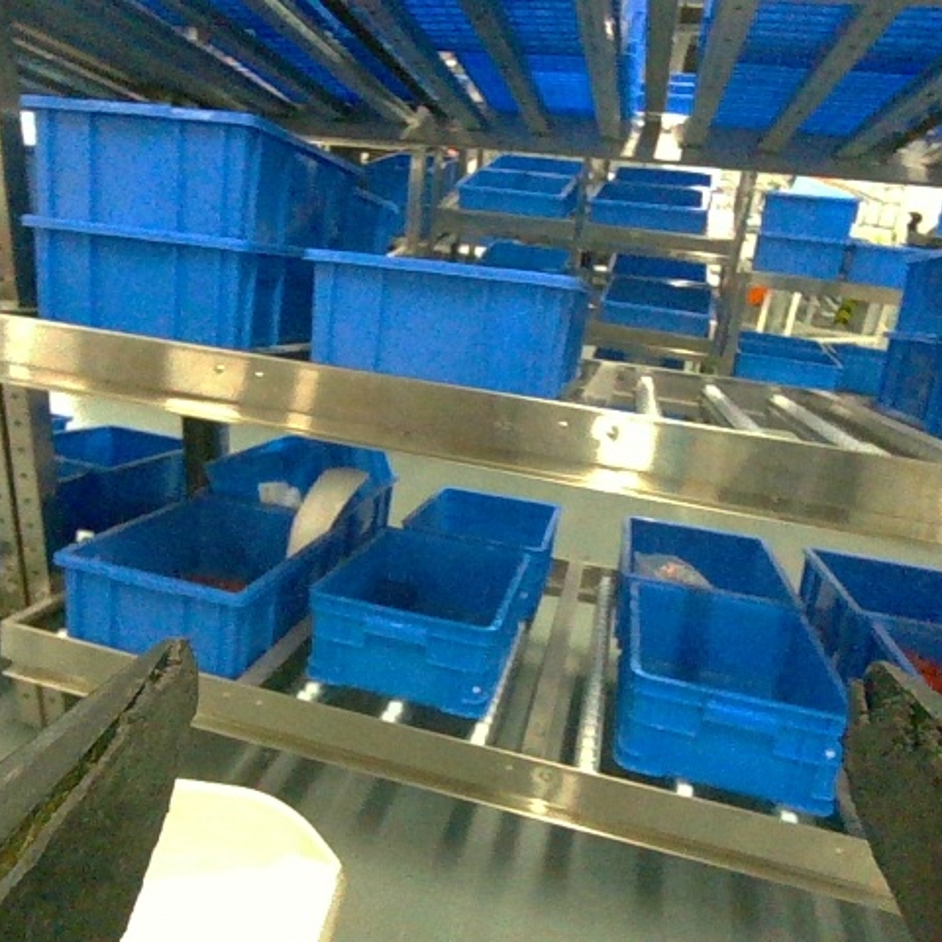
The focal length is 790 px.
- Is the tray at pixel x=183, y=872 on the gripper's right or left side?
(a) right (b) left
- b
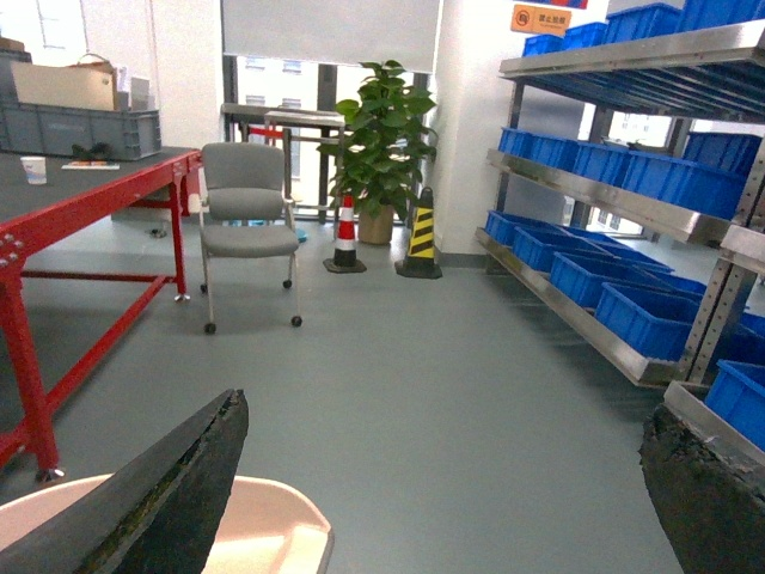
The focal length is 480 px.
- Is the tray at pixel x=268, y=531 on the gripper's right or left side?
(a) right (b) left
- b
